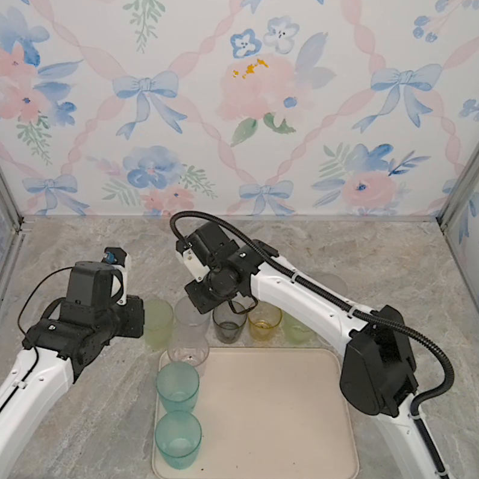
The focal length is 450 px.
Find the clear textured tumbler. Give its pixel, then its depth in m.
(191, 347), 0.956 m
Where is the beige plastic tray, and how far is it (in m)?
(283, 417), 0.890 m
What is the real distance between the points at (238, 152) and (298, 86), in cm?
21.1
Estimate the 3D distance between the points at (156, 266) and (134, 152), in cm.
29.1
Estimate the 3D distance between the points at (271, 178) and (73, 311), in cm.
73.9
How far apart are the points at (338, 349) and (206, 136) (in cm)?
67.2
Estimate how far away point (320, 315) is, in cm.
61.3
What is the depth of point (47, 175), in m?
1.176
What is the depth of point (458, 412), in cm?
90.8
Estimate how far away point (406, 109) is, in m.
1.042
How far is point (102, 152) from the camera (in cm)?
113.1
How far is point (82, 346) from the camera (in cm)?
57.9
